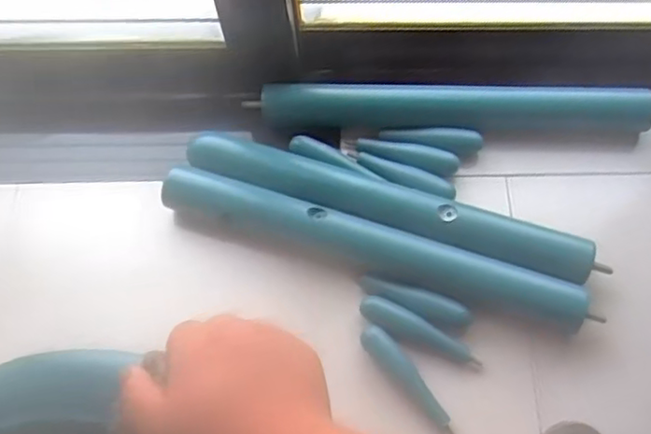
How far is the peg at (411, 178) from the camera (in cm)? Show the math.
Edge pixels: (357, 160), (455, 190)
Physical span ≈ 12.5 cm
Span in the image = sqrt((455 - 357)^2 + (190 - 160)^2) = 102 px
Focal length ≈ 650 px
Depth = focal length * physical span / span in the image = 650 * 12.5 / 102 = 79.7 cm
